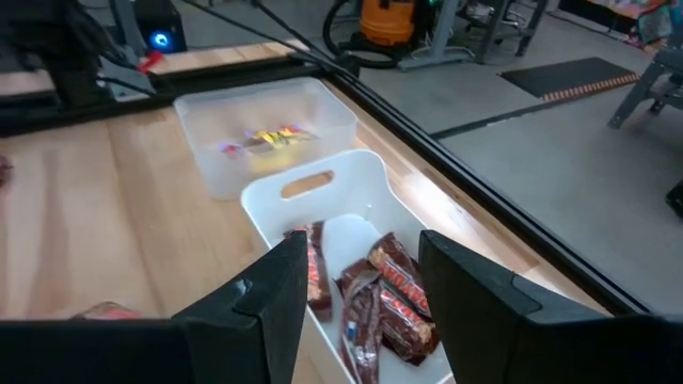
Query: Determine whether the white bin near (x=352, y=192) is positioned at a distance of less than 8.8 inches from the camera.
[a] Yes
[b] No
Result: [b] No
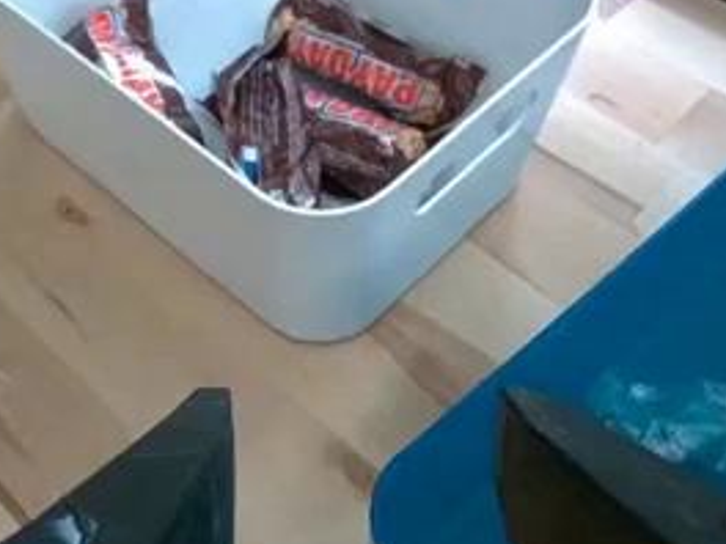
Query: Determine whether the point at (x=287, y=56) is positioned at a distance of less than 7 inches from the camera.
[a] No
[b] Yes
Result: [a] No
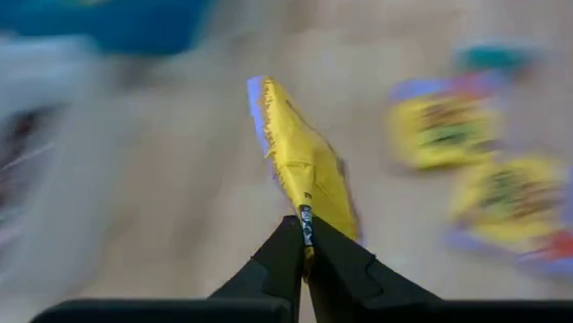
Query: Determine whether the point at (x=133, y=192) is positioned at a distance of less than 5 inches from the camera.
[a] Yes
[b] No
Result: [b] No
